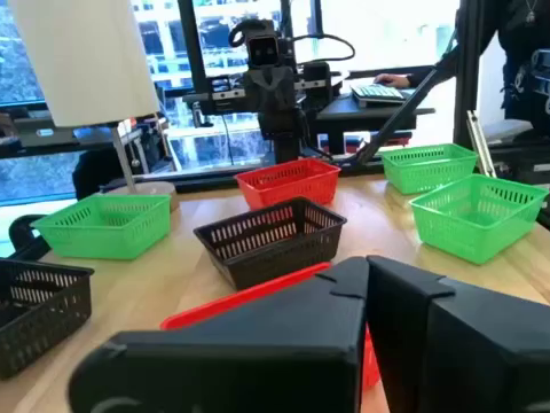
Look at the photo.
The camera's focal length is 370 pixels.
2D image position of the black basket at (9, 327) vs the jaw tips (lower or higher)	lower
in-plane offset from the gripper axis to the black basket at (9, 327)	283 millimeters to the left / 144 millimeters down
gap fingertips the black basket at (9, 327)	356 millimeters
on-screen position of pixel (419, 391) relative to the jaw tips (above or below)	below
